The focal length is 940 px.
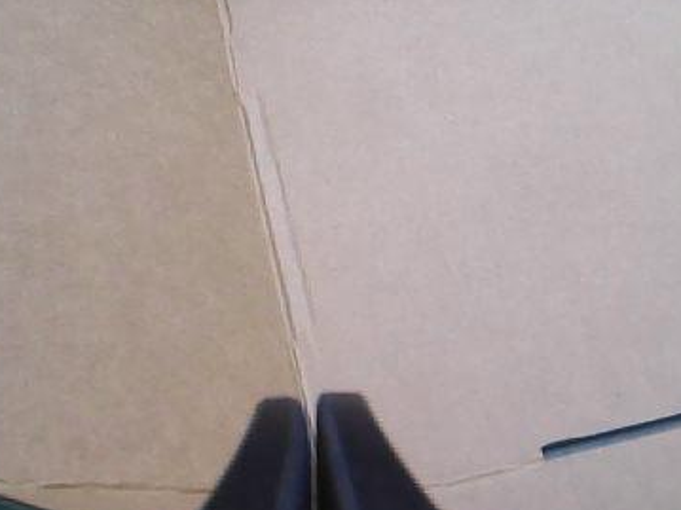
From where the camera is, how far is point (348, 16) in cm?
33.8

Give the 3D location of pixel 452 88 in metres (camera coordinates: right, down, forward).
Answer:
(0.038, -0.057, 0.322)

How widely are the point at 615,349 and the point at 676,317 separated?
0.021 meters

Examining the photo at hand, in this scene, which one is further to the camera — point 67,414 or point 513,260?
point 513,260

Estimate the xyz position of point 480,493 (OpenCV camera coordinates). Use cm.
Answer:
(3.8, 6.5, 26.0)

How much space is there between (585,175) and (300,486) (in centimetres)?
22.9

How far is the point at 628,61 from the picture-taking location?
0.322 metres

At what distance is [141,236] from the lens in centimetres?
25.3

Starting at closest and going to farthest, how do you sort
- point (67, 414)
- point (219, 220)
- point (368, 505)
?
point (368, 505) < point (67, 414) < point (219, 220)

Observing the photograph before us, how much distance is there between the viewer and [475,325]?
0.282 m

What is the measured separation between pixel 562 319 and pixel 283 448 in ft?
0.641

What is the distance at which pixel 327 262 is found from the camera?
29.5cm

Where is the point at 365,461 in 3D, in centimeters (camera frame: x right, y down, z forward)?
(0.2, 2.1, 9.8)

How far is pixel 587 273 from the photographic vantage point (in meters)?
0.289

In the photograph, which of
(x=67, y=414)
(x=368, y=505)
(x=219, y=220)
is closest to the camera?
(x=368, y=505)

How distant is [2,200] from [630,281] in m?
0.181

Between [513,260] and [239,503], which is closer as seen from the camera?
[239,503]

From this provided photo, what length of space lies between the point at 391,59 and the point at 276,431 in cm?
24.2

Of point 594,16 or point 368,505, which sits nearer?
point 368,505

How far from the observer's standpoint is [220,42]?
33.4cm

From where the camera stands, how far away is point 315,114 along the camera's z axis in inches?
12.62

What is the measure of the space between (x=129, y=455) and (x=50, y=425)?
2.2 centimetres

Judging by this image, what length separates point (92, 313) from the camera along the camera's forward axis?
226 millimetres
